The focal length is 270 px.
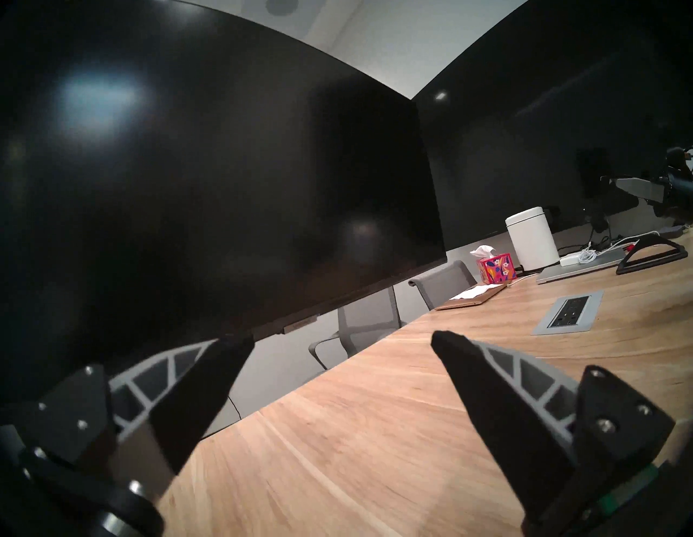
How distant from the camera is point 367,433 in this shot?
0.383 metres

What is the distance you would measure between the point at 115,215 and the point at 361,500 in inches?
13.93

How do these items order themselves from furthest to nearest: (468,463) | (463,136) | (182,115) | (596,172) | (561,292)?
(463,136) → (596,172) → (561,292) → (468,463) → (182,115)

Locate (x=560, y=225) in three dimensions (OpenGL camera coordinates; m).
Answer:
(0.957, 0.183, -1.054)

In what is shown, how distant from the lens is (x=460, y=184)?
1.421 m

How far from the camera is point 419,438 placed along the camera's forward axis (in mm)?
329

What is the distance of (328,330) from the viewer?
2553 mm

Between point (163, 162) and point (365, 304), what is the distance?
1.493 m

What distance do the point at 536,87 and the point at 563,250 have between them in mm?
755

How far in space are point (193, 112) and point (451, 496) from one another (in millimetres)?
451

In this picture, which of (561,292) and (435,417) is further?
(561,292)

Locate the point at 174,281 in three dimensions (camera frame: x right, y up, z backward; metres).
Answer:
(-0.139, -0.012, -0.202)

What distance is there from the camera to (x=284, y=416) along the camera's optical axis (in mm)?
534

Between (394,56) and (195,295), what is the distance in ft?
7.101

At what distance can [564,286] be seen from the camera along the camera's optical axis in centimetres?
70.9

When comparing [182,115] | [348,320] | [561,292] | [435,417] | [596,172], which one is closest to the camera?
[182,115]

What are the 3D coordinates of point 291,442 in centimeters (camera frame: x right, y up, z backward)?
(-9.1, -29.9, -41.8)

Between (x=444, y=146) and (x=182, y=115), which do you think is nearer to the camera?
(x=182, y=115)

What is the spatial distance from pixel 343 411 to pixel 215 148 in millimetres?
473

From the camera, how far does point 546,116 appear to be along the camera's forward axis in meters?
0.977

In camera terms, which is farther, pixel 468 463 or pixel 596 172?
pixel 596 172

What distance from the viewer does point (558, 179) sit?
3.326 ft

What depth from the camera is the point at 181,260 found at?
0.688 ft
